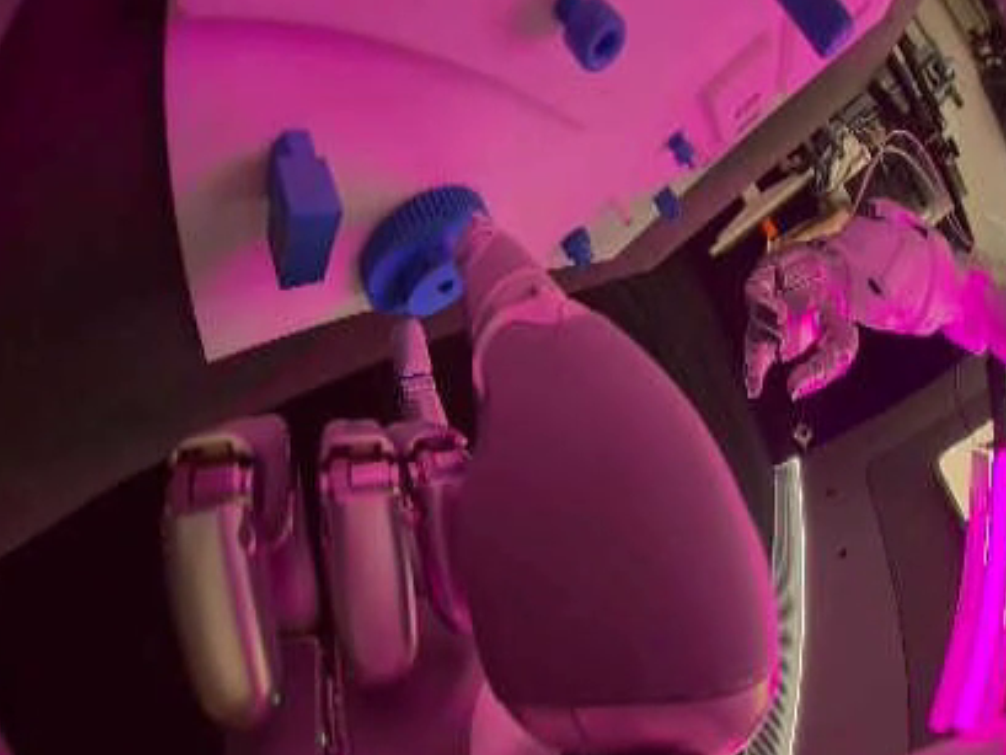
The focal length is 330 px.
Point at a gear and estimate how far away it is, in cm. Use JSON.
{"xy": [424, 252], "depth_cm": 11.5}
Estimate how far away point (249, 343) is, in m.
0.12
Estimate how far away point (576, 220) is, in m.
0.21
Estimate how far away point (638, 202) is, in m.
0.25
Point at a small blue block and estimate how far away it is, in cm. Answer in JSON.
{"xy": [303, 207], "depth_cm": 5.7}
